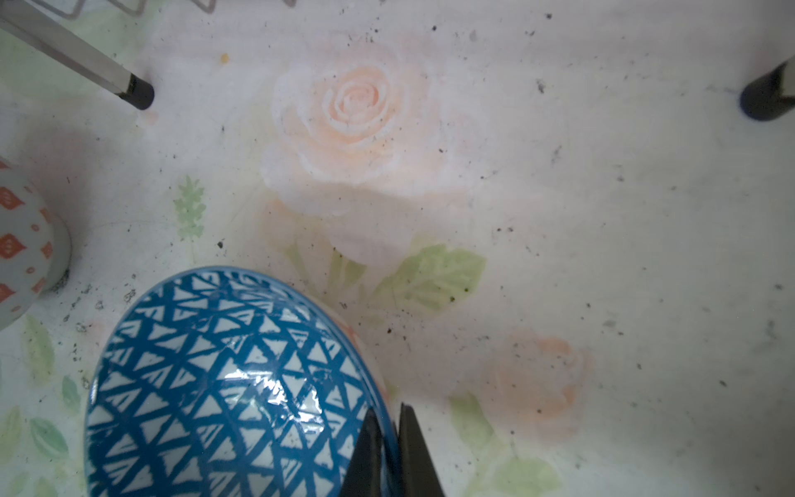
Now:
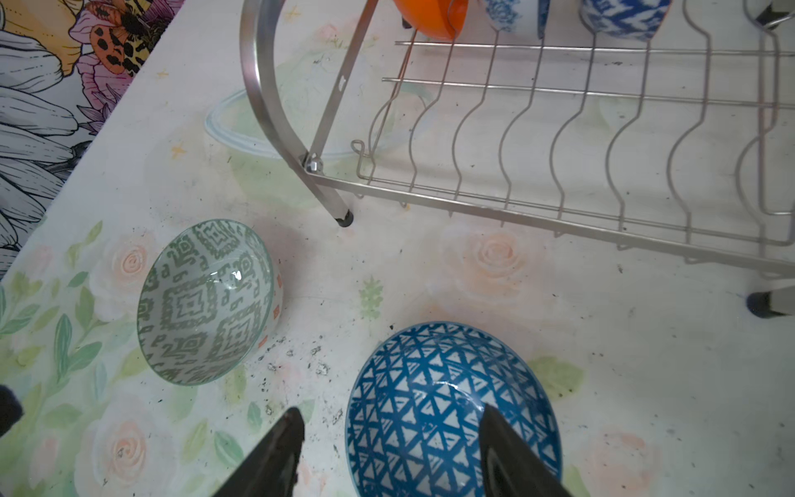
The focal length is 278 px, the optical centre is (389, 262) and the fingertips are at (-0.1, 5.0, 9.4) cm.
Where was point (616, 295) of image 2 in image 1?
[534, 131]
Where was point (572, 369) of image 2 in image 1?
[469, 258]
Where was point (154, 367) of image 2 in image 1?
out of view
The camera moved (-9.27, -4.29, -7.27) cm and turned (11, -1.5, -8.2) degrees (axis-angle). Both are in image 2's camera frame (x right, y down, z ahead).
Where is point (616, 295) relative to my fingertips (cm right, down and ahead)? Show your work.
Match in image 1: (534, 131)
Lens distortion: small, but non-square pixels can throw off triangulation
Estimated depth ≈ 20.4 cm
Right of the camera ≈ 16.7 cm
Down from the camera ≈ 2.2 cm
Offset = (right, down, depth) - fingertips = (16.7, 2.2, 20.4) - (-0.1, 5.0, 9.4) = (16.8, -2.8, 11.0) cm
Between the fingers? no
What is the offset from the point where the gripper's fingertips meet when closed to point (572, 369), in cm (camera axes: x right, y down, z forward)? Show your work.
Match in image 1: (469, 258)
Lens distortion: small
With the camera's turn undone = (469, 258) rotated by (-11, 1.5, 8.2) degrees = (474, 324)
Parallax in x = 474 - 572 = -98 px
Pixels from centre = 474 - 389 = 85 px
Depth = (focal length × move right - pixels from centre × move ahead) / parallax = (278 × (-9.27) - 85 × (-7.27)) / (-98) = (-2577.06 - (-617.95)) / (-98) = -1959.11 / (-98) = 20.0 cm
Right of the camera ≈ 13.2 cm
Down from the camera ≈ 7.1 cm
Offset = (right, down, depth) - fingertips = (13.2, 7.1, 20.0) - (-0.1, 5.0, 9.4) = (13.3, 2.1, 10.6) cm
Between the fingers? no
